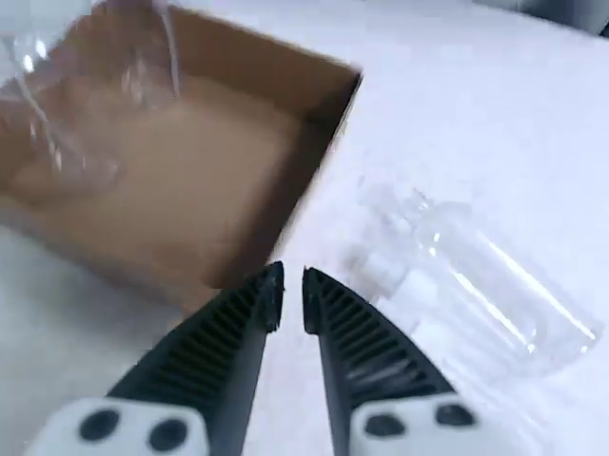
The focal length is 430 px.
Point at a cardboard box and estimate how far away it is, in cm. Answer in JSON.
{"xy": [221, 165], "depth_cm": 26.4}
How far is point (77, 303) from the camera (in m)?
0.215
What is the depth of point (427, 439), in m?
0.071
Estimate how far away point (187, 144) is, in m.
0.268
